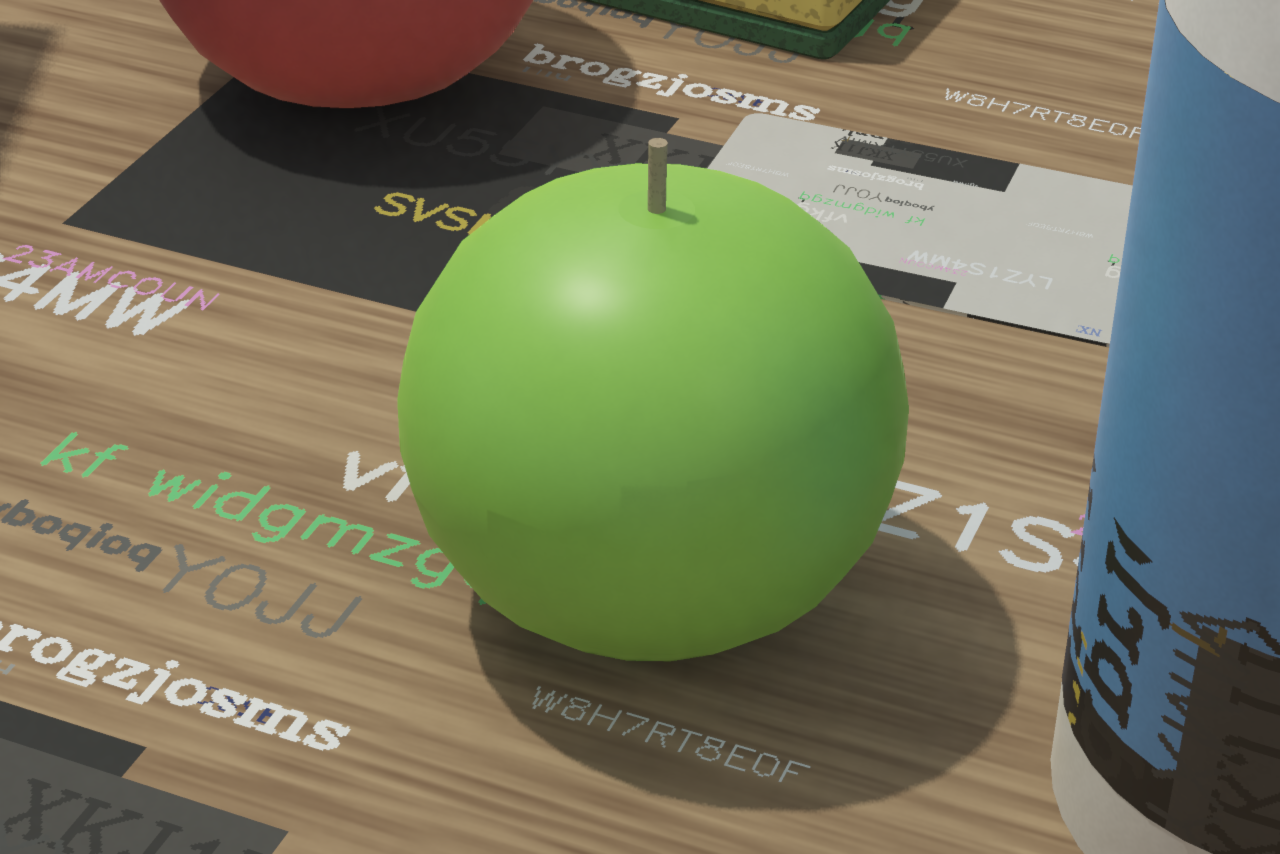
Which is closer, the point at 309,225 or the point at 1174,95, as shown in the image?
the point at 1174,95

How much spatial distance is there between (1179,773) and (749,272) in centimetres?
8.4

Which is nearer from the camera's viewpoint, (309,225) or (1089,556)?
(1089,556)

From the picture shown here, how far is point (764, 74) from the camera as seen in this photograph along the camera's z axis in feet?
1.688

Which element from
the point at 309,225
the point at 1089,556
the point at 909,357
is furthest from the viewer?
the point at 309,225

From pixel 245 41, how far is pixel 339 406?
86 mm

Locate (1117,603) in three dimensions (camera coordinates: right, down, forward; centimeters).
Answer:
(5.9, 2.2, 31.5)

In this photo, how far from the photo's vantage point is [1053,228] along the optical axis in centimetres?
46.6

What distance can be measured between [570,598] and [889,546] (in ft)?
0.231

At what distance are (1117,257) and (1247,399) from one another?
0.179 m

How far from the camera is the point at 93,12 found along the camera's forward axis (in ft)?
1.749

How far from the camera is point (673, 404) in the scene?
327 mm

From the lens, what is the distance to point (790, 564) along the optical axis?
1.114 feet

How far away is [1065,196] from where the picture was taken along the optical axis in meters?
0.475

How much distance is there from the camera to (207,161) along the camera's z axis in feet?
1.587

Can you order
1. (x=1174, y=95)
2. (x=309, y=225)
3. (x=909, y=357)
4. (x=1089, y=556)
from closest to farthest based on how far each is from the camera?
(x=1174, y=95) < (x=1089, y=556) < (x=909, y=357) < (x=309, y=225)

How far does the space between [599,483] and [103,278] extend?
154 millimetres

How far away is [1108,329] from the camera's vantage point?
43.9 centimetres

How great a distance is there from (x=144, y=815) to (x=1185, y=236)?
0.158 meters

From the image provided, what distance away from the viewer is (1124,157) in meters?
0.489

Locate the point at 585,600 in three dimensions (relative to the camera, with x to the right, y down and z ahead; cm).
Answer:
(-0.7, 2.3, 33.9)

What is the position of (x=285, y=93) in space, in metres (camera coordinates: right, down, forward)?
(-0.067, -0.063, 0.482)

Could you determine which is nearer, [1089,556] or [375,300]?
[1089,556]
